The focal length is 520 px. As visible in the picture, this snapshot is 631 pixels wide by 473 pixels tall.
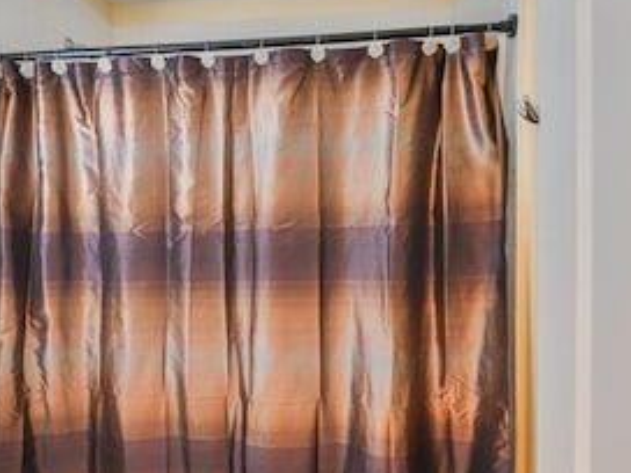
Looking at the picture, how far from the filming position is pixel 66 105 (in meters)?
1.42

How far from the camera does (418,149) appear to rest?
1.29 metres

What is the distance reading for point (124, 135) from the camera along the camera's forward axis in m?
1.39

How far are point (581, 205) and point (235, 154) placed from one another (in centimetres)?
89

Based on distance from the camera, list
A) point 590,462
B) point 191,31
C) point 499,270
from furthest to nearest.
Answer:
1. point 191,31
2. point 499,270
3. point 590,462

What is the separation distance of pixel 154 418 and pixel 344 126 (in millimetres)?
913

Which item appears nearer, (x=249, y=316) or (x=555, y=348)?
(x=555, y=348)

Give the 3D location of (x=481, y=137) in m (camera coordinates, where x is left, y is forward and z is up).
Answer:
(-0.40, 1.24, 0.24)

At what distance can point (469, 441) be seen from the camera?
1.24 meters

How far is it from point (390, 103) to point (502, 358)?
68cm

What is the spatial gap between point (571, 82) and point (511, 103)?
633 millimetres

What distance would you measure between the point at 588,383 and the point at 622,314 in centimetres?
13

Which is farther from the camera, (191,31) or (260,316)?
(191,31)

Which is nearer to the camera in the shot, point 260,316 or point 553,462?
point 553,462

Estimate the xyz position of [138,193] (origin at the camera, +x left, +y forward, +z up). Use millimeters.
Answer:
(475, 1378, 114)

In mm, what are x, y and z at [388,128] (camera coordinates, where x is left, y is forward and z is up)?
(-182, 1288, 269)

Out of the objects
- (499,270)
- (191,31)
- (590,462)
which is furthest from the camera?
(191,31)

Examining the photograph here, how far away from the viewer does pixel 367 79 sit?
4.24 feet

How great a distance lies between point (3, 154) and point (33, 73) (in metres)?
0.24

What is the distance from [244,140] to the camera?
1.35m

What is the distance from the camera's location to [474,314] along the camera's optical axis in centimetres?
125

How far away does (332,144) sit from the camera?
1320mm

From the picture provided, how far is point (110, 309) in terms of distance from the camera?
140 centimetres
